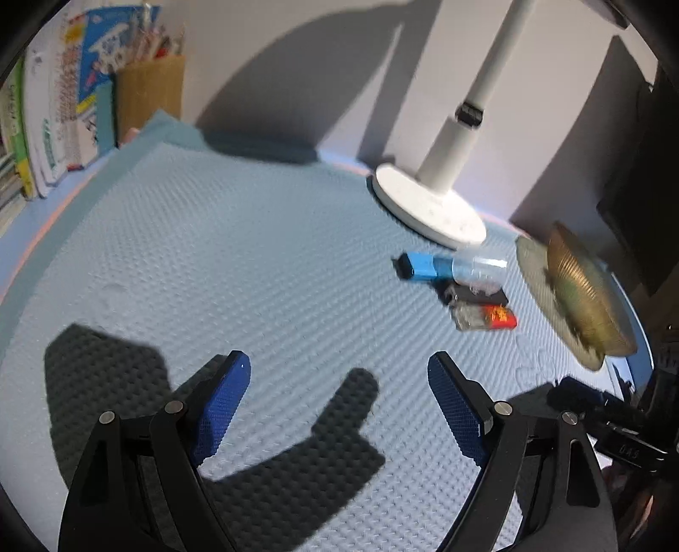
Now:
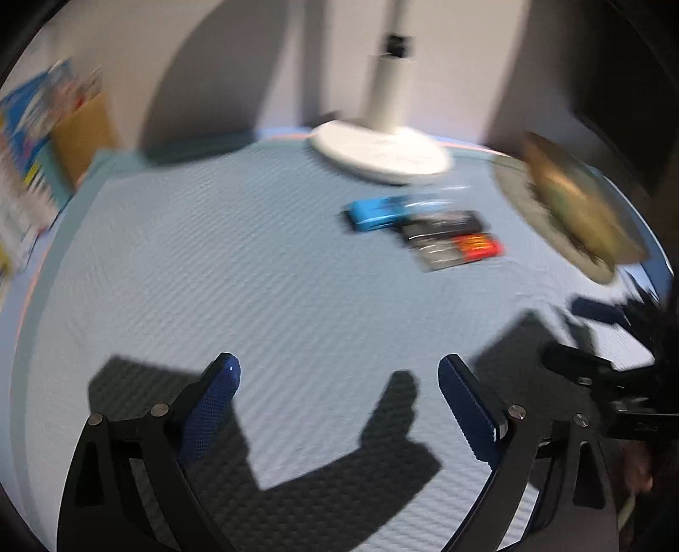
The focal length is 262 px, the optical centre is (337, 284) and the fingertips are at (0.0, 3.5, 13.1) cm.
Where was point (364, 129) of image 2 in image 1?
[420, 183]
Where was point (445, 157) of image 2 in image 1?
[484, 228]
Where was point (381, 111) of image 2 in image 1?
[441, 170]
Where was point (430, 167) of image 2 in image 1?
[469, 235]
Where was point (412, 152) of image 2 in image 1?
[456, 217]
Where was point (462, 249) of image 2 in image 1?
[487, 317]
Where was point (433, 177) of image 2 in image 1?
[471, 246]
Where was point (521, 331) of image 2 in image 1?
[520, 395]
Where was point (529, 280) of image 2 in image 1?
[533, 355]
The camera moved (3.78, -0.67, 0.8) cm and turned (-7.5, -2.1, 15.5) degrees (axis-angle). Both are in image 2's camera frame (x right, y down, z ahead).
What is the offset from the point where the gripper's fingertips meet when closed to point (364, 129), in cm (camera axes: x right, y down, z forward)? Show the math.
In image 1: (420, 183)
Lens distortion: large, but it mostly cancels out here
Without the rotation = (420, 183) rotated by (7.5, 2.1, -15.5) degrees = (399, 118)
Parallax in x = 399 - 364 = 35 px
Pixels from centre = 399 - 337 = 62 px
Depth = (focal length · move right - pixels from centre · move ahead) / parallax = (262 · 3.78 - 62 · 0.8) / 35 = (990.36 - 49.6) / 35 = 940.76 / 35 = 26.9 cm
Right of the camera ≈ 3.3 cm
Down from the camera ≈ -18.2 cm
From the fingertips = (right, down, depth) - fingertips = (3.3, -18.2, 26.9) - (0.0, 3.5, 13.1) = (3.3, -21.7, 13.8) cm
Between the fingers? no
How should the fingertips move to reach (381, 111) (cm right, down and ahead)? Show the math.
In image 1: (441, 170)
Lens distortion: too large to triangulate
Estimated depth ≈ 25.0 cm
Right of the camera ≈ 5.1 cm
Down from the camera ≈ -19.8 cm
From the fingertips = (right, down, depth) - fingertips = (5.1, -19.8, 25.0) - (0.0, 3.5, 13.1) = (5.1, -23.3, 11.9) cm
Between the fingers? no
